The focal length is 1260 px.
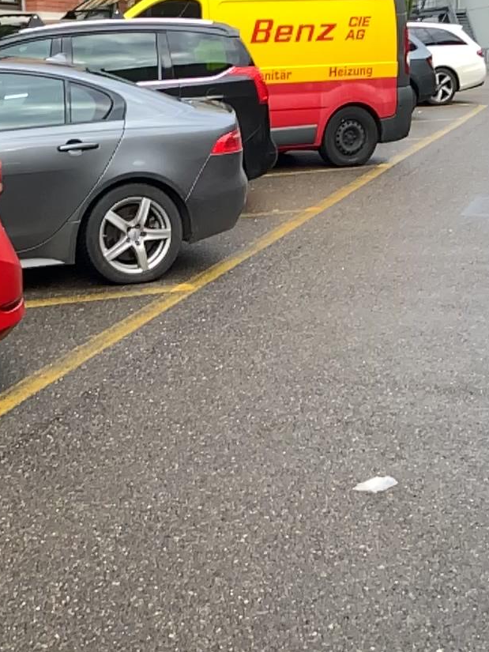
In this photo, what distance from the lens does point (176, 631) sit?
3341mm

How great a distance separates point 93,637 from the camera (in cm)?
330

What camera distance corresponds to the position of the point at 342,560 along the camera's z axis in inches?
149

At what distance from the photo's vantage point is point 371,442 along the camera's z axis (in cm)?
473
